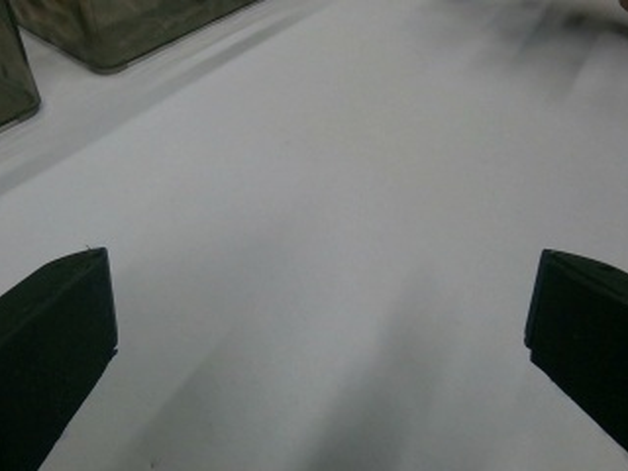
Prompt: what is distance of the point at column 452, row 130 to the camera
Tell me briefly.
Response: It's 22.5 cm away.

Prompt: I want to know how far the point at column 507, row 93 is from the camera. Tell me briefly.
Response: 26.2 cm from the camera.

Prompt: is the point at column 418, row 401 nearer to camera compared to the point at column 140, row 67
Write 1 for yes and 0 for no.
Response: 1

Prompt: Who is nearer to the camera, the point at column 519, row 393 or the point at column 150, row 95? Tell me briefly.
Response: Going with the point at column 519, row 393.

Prompt: Less than 10 cm from the camera: is that where the point at column 505, row 114 is? Write 1 for yes and 0 for no.
Response: 0

